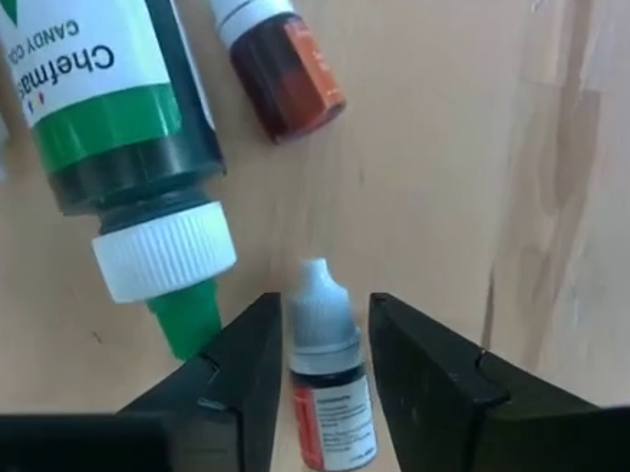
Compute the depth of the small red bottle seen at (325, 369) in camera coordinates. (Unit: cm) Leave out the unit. 10.1
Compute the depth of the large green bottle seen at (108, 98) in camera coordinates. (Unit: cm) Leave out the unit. 7.8
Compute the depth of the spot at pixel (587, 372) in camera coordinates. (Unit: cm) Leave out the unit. 13.0
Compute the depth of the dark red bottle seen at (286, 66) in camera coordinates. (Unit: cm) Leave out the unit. 9.6
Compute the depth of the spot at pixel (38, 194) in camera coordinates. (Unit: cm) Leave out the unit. 10.9
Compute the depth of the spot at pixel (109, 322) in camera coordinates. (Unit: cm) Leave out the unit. 11.4
